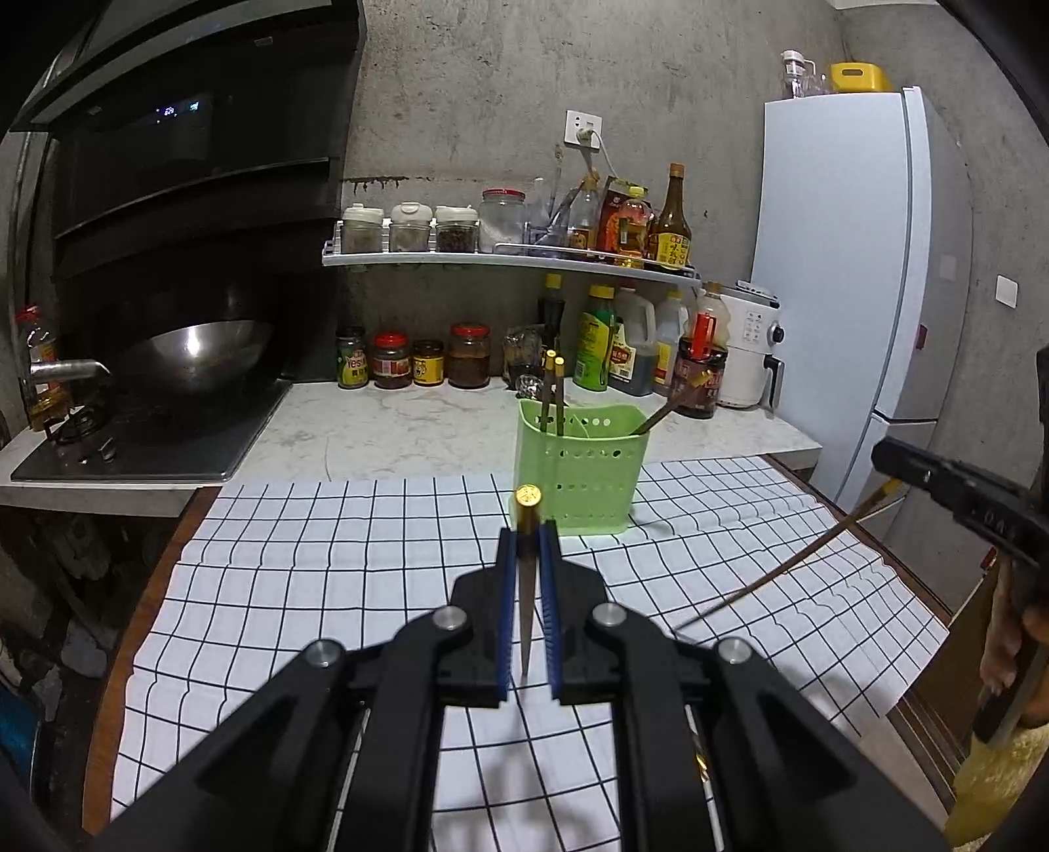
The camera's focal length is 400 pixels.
Query: Which way should the checked cloth at pixel <327, 557> slide to get farther from the centre of the photo, right or left?
A: left B: right
Result: A
Query: If the camera wanted to lean toward the checked cloth at pixel <327, 557>, which way would it lean, right or left?
A: right B: left
Result: B
